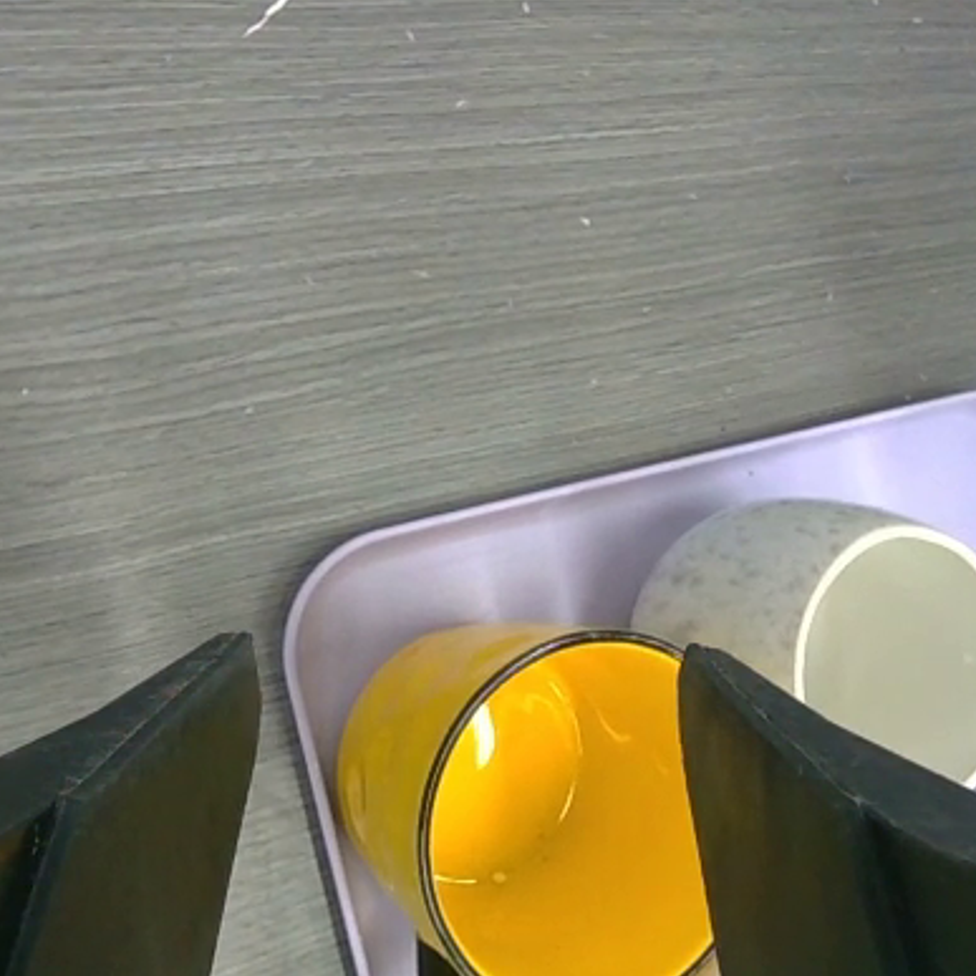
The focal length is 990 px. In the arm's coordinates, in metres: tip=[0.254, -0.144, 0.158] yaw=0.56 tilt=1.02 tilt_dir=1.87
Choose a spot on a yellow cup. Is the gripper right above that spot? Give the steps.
Yellow cup: pixel (515, 808)
Spot straight below the gripper: (282, 644)
Gap right in the picture ~ 0.069 m
Gap up in the picture ~ -0.048 m
Picture right, in the arm's axes = (cos(yaw), sin(yaw)) = (cos(0.56), sin(0.56)) = (0.847, 0.531)
Picture up, in the arm's axes = (-sin(yaw), cos(yaw)) = (-0.531, 0.847)
Move = gap right * picture right + gap up * picture up = 0.069 * (0.847, 0.531) + (-0.048) * (-0.531, 0.847) = (0.084, -0.004) m
Goal = tip + move = (0.254, -0.144) + (0.084, -0.004) = (0.338, -0.148) m
Distance to move = sqrt(0.084**2 + (-0.004)**2) = 0.084 m
Lined up (within 0.02 m)? 0.084 >= 0.02, so no
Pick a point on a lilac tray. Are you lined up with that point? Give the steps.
Lilac tray: pixel (959, 465)
Spot straight below the gripper: (282, 644)
Gap right in the picture ~ 0.261 m
Gap up in the picture ~ 0.069 m
Picture right, in the arm's axes = (cos(yaw), sin(yaw)) = (cos(0.56), sin(0.56)) = (0.847, 0.531)
Picture up, in the arm's axes = (-sin(yaw), cos(yaw)) = (-0.531, 0.847)
Move = gap right * picture right + gap up * picture up = 0.261 * (0.847, 0.531) + 0.069 * (-0.531, 0.847) = (0.184, 0.197) m
Goal = tip + move = (0.254, -0.144) + (0.184, 0.197) = (0.438, 0.053) m
Distance to move = sqrt(0.184**2 + 0.197**2) = 0.270 m
Lined up (within 0.02 m)? 0.270 >= 0.02, so no
